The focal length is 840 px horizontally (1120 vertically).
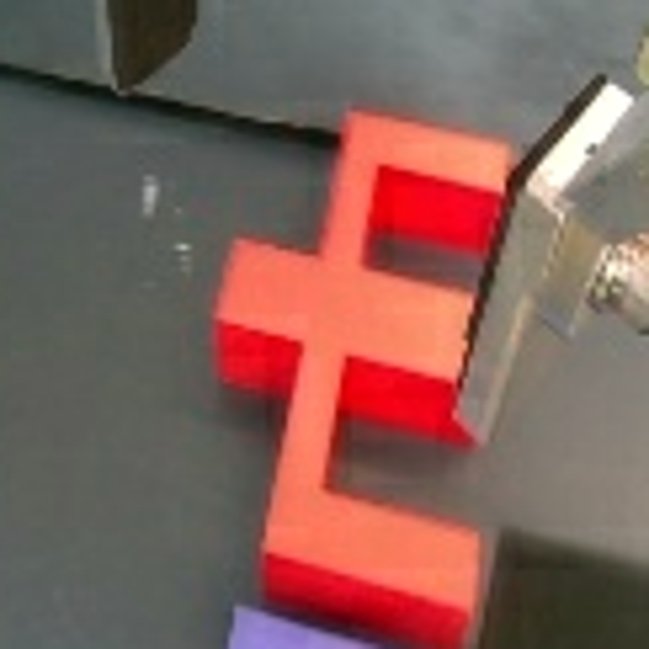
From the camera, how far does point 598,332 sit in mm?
347

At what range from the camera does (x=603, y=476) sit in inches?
12.47

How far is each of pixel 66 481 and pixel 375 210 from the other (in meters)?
0.15

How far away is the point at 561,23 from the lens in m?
0.37

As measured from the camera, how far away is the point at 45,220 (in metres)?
0.36

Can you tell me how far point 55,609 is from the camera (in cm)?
27.9

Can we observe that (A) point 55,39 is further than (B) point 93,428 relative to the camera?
Yes

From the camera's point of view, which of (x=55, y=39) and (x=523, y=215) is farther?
(x=55, y=39)

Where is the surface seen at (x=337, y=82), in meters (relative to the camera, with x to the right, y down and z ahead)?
(0.005, -0.081, 0.377)

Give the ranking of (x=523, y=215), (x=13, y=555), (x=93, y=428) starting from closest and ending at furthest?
(x=523, y=215) < (x=13, y=555) < (x=93, y=428)

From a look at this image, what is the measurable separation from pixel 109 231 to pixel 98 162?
0.03 m

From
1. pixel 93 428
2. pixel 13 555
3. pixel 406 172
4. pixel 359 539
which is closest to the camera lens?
pixel 359 539

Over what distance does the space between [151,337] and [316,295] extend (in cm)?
7.2

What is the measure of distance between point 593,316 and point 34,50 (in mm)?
267

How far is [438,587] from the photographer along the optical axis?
0.853 feet

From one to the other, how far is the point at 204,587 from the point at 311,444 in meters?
0.05

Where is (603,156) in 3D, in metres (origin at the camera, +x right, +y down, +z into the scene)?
(0.037, -0.017, 0.114)

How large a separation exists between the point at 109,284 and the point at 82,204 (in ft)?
0.12

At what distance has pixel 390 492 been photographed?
0.31 metres

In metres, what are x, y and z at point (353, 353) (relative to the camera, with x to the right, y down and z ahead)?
(0.010, 0.008, 0.298)

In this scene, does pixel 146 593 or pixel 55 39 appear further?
pixel 55 39

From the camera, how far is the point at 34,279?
0.34 meters

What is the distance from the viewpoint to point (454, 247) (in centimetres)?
36.3
